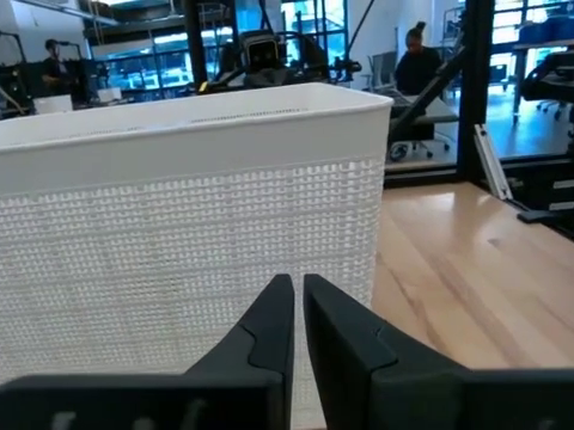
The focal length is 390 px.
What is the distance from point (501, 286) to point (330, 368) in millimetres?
407

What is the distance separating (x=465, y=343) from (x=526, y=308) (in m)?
0.085

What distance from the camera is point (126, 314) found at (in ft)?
0.588

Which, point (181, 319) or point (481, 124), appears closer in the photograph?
point (181, 319)

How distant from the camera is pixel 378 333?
0.231ft

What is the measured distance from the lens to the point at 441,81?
700mm

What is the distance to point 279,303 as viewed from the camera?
84 millimetres

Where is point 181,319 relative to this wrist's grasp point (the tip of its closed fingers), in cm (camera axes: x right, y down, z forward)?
(-5.2, 3.0, 7.1)

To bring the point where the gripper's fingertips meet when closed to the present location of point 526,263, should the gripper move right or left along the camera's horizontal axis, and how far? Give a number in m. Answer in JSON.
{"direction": "right", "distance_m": 0.270}

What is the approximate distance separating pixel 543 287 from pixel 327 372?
1.374 ft

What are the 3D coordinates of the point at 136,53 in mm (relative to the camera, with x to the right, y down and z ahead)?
(-1726, -1860, 4321)

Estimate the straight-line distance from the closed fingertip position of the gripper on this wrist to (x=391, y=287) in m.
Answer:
0.349

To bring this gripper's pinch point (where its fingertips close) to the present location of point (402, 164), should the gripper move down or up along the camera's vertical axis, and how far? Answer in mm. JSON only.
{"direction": "up", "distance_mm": 128}

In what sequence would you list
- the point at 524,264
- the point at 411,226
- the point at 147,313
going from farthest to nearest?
the point at 411,226
the point at 524,264
the point at 147,313

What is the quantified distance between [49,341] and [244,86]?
0.451 metres

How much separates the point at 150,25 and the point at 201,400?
5025mm

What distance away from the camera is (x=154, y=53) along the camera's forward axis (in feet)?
14.206

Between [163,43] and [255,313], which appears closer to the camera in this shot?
[255,313]

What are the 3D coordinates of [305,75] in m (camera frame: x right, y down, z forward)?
(0.026, -0.206, 0.578)

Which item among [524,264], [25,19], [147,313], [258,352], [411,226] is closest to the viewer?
[258,352]

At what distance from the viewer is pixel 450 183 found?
74.7 cm

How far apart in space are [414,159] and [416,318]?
1.921ft

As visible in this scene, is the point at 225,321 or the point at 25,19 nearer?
the point at 225,321

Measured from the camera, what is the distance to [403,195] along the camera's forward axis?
70.5 cm

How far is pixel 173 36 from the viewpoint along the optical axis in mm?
4315

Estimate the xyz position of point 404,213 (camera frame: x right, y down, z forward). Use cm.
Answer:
(18.6, -0.3, 63.3)

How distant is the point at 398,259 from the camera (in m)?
0.492
